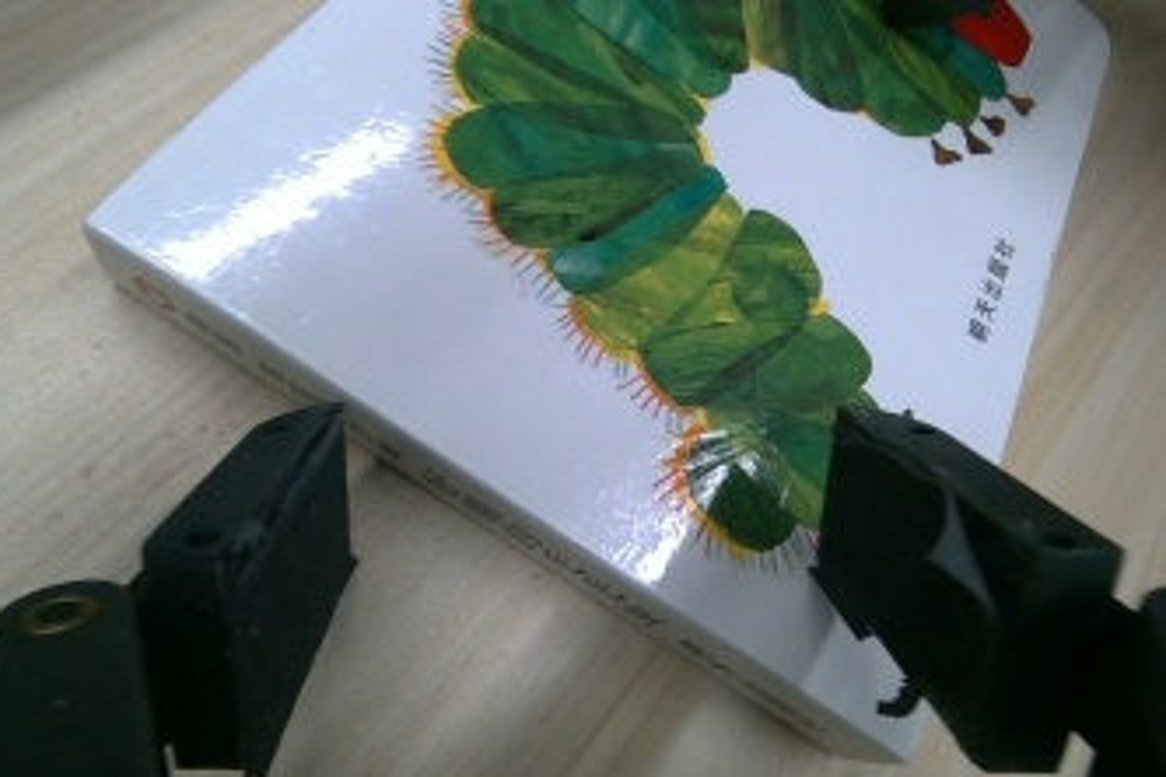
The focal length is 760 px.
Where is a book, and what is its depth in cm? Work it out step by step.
Location: (590, 232)
Endpoints: (161, 147), (1016, 395)
Size in pixels = √((1016 - 161)² + (395 - 147)²) = 890 px
Real size ≈ 13.8 cm
Depth = focal length × real size / size in pixels = 760 × 13.8 / 890 = 11.8 cm
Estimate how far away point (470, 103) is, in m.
0.12
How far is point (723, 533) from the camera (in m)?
0.10
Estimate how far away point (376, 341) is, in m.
0.10
